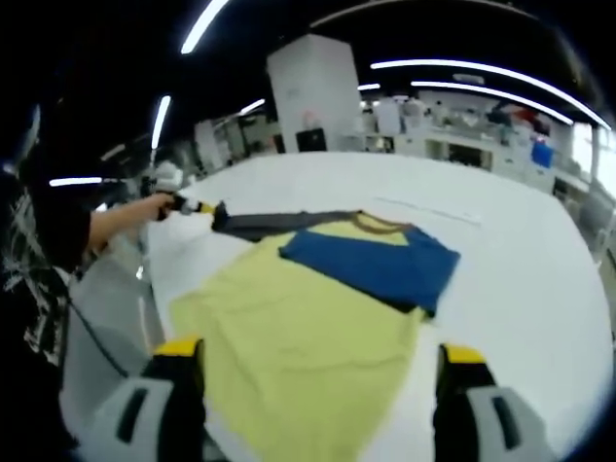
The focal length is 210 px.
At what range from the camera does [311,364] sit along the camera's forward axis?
189mm

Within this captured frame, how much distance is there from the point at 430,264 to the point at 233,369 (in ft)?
1.036

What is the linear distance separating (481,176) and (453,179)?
0.638 ft

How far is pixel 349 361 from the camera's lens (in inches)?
7.21

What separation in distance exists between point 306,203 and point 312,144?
234.1 centimetres

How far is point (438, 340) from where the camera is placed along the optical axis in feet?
0.572

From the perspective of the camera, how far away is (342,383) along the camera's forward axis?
162 mm

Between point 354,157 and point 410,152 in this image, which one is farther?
point 410,152

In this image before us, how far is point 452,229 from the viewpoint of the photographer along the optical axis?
1.158 ft

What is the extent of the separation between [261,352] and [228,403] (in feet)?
0.259

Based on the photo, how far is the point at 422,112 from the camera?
2216 millimetres

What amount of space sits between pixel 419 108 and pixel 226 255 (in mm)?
3084

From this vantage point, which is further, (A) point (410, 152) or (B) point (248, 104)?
(B) point (248, 104)

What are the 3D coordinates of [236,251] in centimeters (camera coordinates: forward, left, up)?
(42.8, 15.6, -4.3)

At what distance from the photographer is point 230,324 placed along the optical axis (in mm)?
256

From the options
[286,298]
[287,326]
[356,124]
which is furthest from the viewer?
[356,124]

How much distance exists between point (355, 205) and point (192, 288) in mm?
426

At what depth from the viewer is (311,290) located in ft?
0.948

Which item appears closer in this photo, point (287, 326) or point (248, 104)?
point (287, 326)

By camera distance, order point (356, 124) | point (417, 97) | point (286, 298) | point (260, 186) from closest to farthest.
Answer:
1. point (286, 298)
2. point (260, 186)
3. point (356, 124)
4. point (417, 97)

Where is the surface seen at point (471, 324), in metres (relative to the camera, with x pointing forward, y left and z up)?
(0.174, -0.204, -0.112)

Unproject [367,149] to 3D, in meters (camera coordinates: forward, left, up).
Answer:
(3.049, -0.944, 1.345)

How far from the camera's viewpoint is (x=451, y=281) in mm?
243
